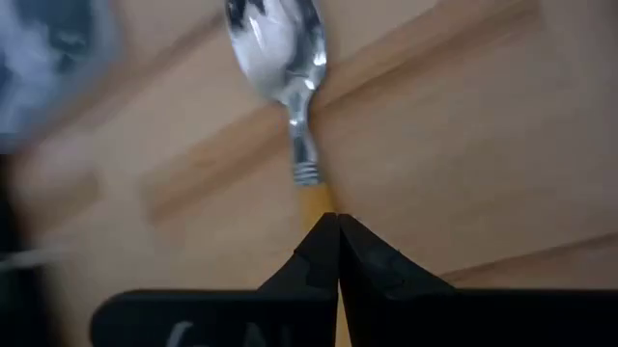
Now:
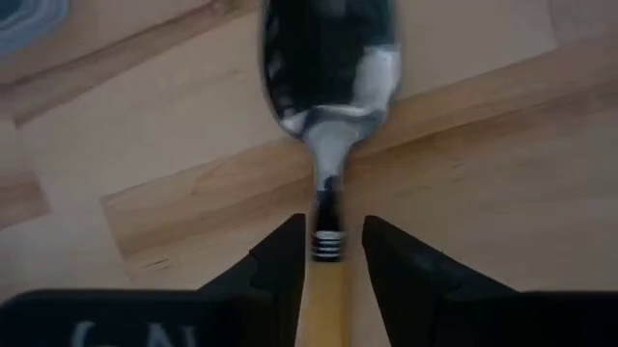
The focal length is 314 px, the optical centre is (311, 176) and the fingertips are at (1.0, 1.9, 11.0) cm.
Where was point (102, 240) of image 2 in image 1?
[138, 213]
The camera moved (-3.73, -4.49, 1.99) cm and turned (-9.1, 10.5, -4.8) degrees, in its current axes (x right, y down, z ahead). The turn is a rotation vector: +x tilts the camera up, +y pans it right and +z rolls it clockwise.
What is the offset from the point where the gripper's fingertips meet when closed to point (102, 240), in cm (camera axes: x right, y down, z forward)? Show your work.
Match in image 1: (138, 213)
Lens distortion: small
Corrected for the turn = (138, 213) rotated by (9.1, -10.5, 4.8) degrees = (53, 145)
Parallax in y = 145 - 240 = -95 px
Pixels from centre = 145 - 176 = -31 px
Depth = (focal length * move down - pixels from centre * move ahead) / parallax = (314 * (-4.49) - (-31) * 1.99) / (-95) = (-1409.86 - (-61.69)) / (-95) = -1348.17 / (-95) = 14.2 cm
Right of the camera = (x - centre x) * depth / focal length = (102 - 311) * 14.2 / 314 = -9.5 cm
Down from the camera = (y - centre y) * depth / focal length = (240 - 176) * 14.2 / 314 = 2.9 cm
Offset = (right, down, depth) - fingertips = (-9.5, 2.9, 14.2) - (1.0, 1.9, 11.0) = (-10.5, 1.0, 3.2) cm
Would closing now pinch that exact spot? no
